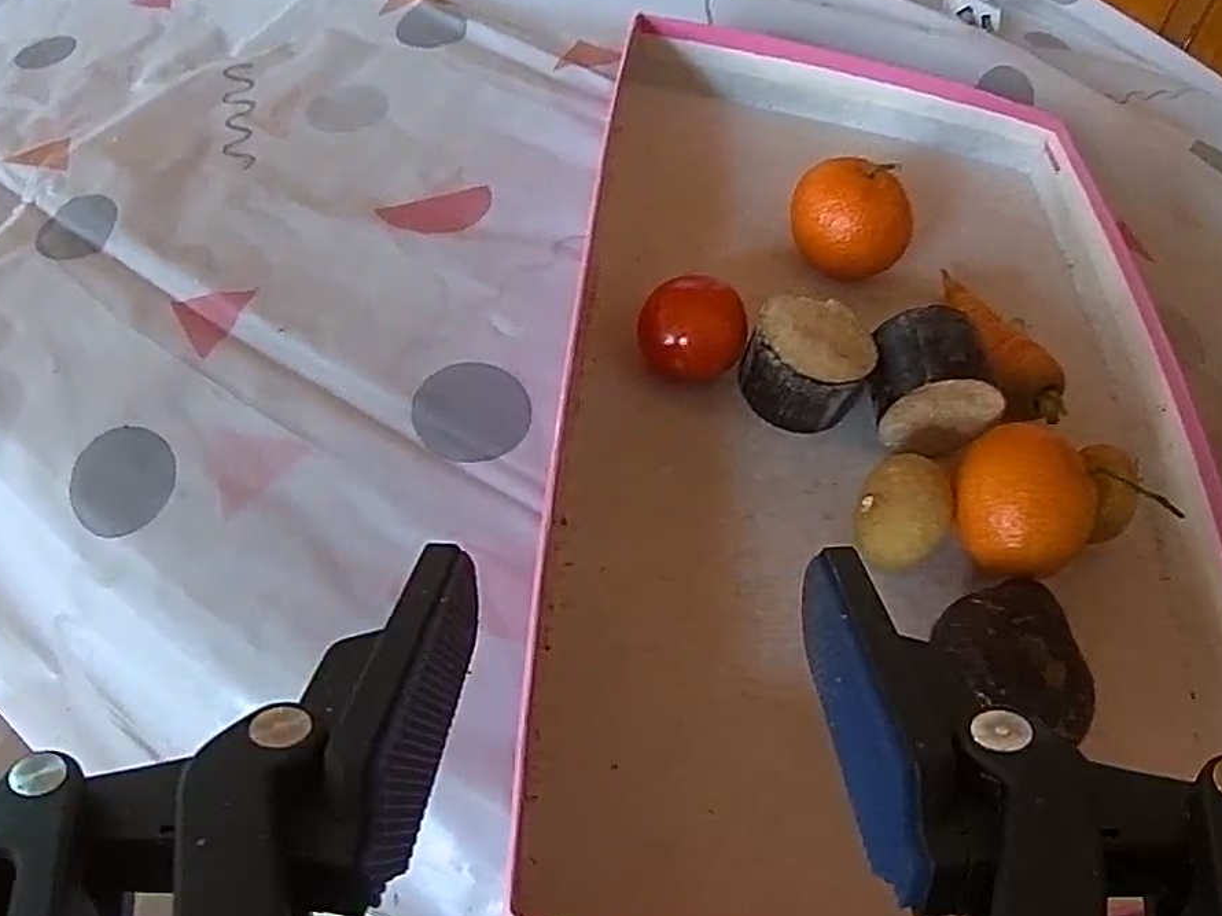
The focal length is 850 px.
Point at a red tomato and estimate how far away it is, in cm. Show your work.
Pixel: (692, 324)
Endpoints: (637, 328), (747, 328)
Apparent size = 747 - 637 = 110 px
True size ≈ 2.9 cm
Depth = focal length * true size / apparent size = 850 * 2.9 / 110 = 22.4 cm
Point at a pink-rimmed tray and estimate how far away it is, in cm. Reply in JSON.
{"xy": [677, 783], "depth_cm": 16.1}
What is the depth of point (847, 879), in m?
0.15
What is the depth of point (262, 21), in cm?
32.8
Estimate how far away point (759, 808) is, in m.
0.16
